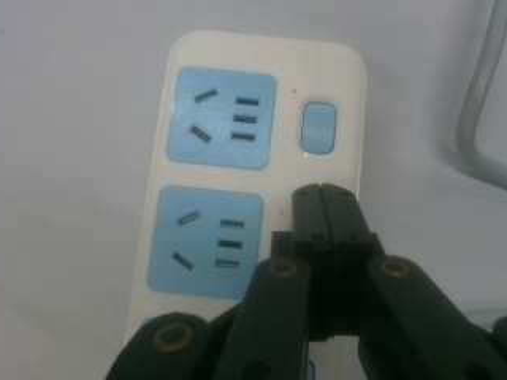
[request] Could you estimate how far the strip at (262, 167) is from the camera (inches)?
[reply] 4.5 inches
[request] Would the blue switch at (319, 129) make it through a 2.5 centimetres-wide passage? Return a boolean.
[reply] true
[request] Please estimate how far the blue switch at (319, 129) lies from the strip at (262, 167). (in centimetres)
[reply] 2.3 centimetres
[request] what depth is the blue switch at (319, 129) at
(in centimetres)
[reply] 11.8 centimetres
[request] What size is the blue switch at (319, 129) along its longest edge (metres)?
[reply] 0.018 metres
